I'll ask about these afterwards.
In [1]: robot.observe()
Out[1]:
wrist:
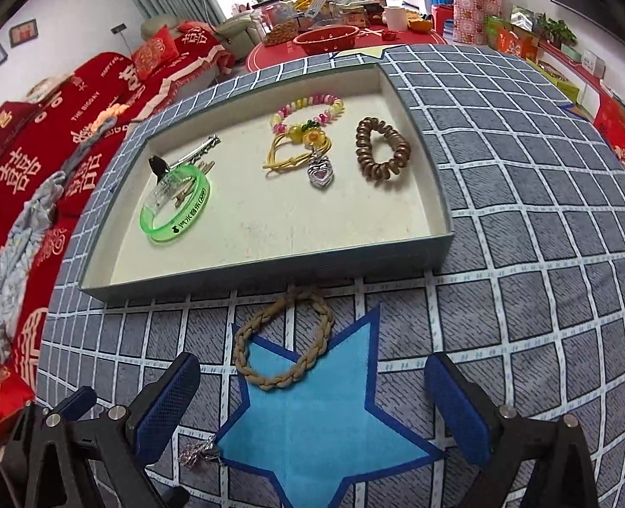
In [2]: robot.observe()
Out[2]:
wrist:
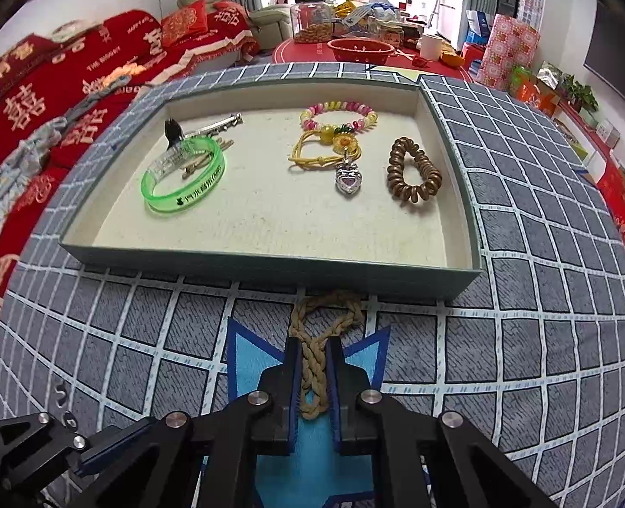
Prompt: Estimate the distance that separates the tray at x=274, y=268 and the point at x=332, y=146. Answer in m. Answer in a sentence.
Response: They're about 0.130 m apart.

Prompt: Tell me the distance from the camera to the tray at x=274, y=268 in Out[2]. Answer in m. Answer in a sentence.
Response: I'd estimate 0.127 m.

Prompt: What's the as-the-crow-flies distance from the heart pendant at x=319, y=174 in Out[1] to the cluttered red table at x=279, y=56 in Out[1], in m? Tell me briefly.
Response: Roughly 0.814 m.

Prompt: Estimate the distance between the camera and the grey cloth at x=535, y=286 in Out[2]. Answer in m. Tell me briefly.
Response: Roughly 0.134 m.

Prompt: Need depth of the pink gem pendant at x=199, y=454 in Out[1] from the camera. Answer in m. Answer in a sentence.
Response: It's roughly 0.112 m from the lens.

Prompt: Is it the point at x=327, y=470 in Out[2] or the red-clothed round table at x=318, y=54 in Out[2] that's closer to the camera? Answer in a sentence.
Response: That's the point at x=327, y=470 in Out[2].

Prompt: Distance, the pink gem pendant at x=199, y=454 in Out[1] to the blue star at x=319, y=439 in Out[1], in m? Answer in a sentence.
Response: The distance is about 0.073 m.

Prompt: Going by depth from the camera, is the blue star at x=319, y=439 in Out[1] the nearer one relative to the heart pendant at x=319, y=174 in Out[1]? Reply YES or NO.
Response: YES

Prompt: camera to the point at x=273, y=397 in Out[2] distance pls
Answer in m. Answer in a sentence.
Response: The camera is 0.078 m from the point at x=273, y=397 in Out[2].

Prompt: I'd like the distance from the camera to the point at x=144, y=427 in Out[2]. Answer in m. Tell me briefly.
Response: Looks like 0.094 m.

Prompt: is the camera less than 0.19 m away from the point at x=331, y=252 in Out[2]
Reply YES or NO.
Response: YES

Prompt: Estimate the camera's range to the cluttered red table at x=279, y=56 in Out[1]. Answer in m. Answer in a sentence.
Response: Its depth is about 0.711 m.

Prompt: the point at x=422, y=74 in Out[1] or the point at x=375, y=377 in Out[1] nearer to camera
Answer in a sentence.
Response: The point at x=375, y=377 in Out[1] is closest.

